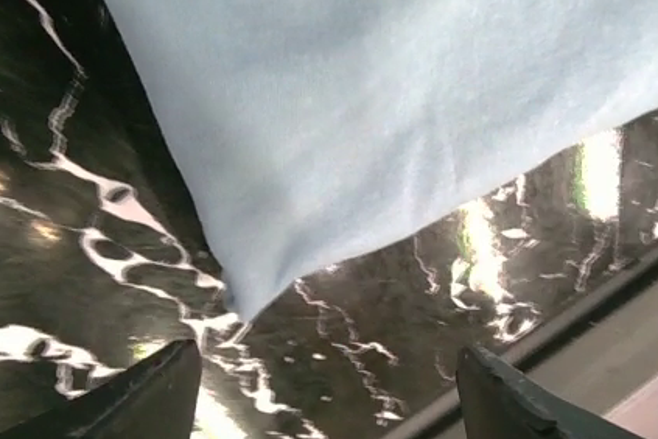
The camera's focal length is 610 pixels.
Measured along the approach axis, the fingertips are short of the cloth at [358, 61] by 7.7 cm.
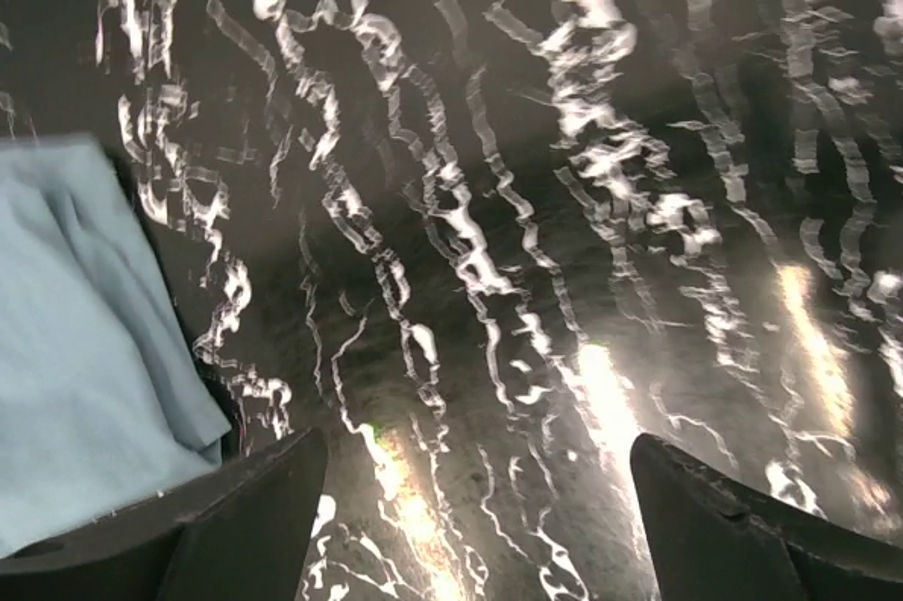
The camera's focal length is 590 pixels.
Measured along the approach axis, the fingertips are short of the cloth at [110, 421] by 11.9 cm.
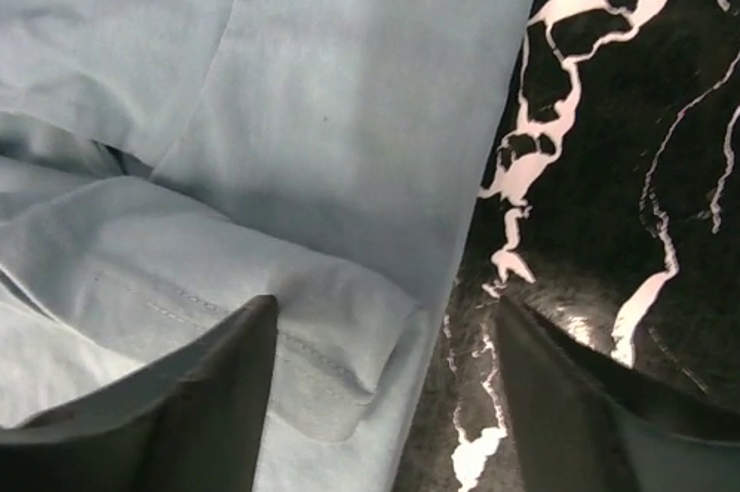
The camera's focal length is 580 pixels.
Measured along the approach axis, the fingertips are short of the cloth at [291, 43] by 7.6 cm.
